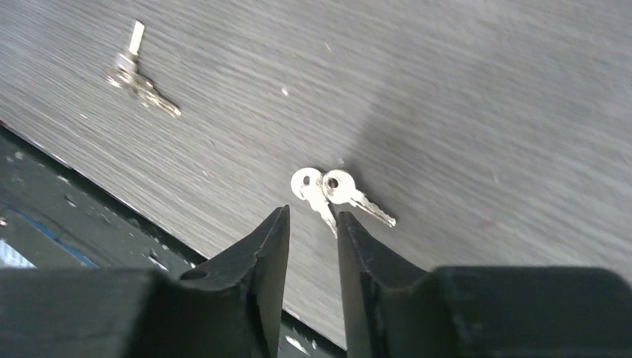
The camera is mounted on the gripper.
- the thin key at (143, 89) lateral side vs the fingertips: Left
- gripper approach offset of the thin key at (143, 89): 9.8 centimetres
